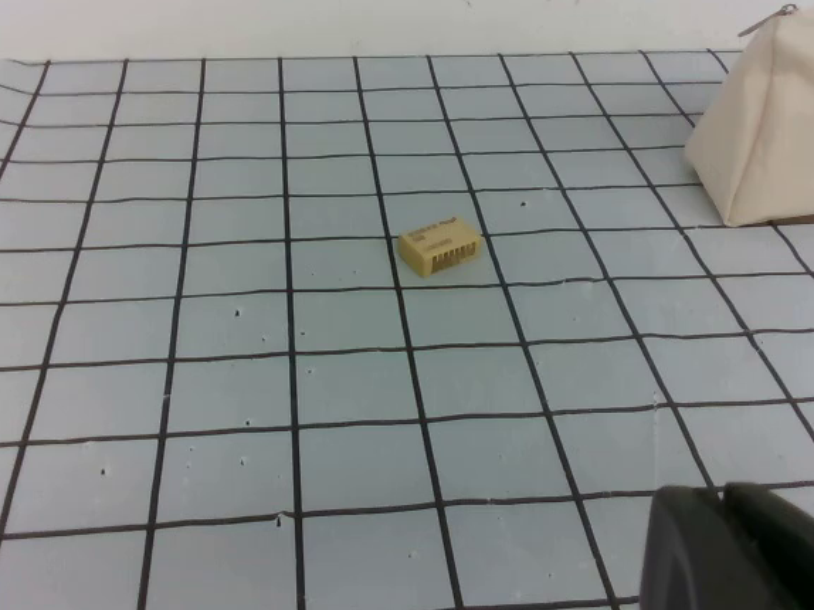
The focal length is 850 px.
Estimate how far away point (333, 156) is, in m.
0.497
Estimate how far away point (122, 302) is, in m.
0.389
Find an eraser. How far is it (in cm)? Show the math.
Pixel: (438, 246)
Opposite edges: (404, 258), (478, 234)
Size in pixels = sqrt((478 - 404)**2 + (258 - 234)**2) = 78 px
Actual size ~ 3.9 cm
Distance = focal length * actual size / size in pixels = 850 * 3.9 / 78 = 42.5 cm
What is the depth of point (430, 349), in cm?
37.2
